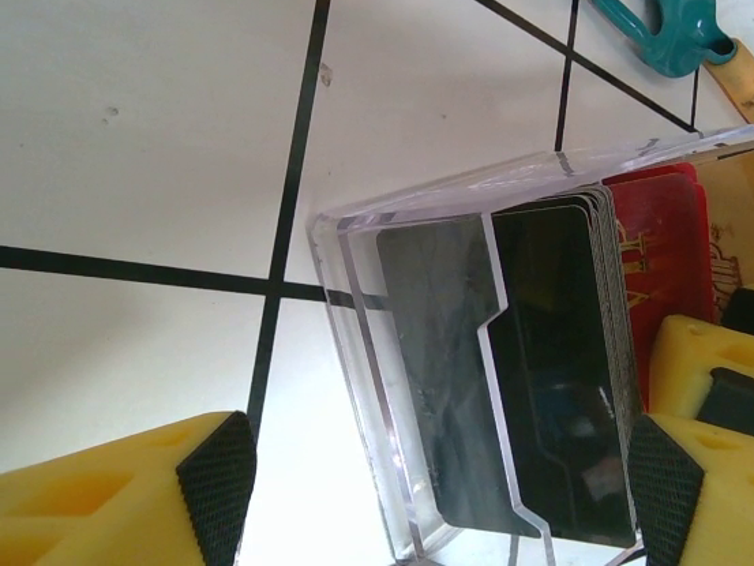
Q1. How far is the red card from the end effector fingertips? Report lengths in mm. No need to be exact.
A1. 85

